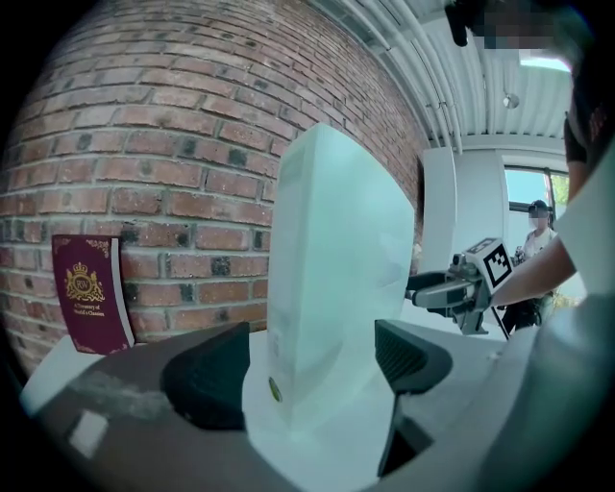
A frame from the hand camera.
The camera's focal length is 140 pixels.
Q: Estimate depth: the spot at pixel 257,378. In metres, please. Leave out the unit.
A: 0.195
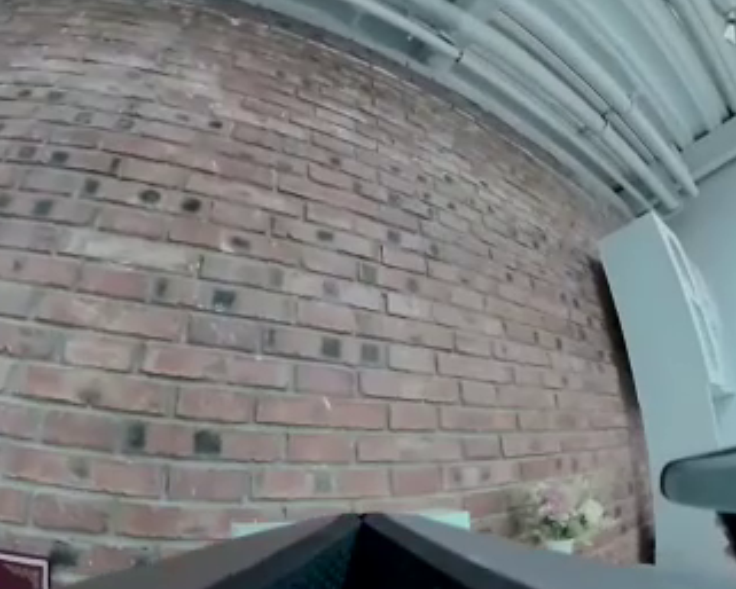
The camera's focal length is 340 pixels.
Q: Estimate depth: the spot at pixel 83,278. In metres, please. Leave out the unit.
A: 0.453
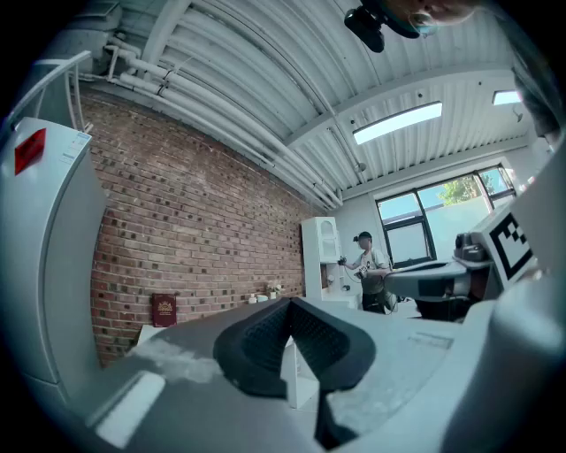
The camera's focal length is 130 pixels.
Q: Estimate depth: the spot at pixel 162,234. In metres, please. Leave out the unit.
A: 0.748
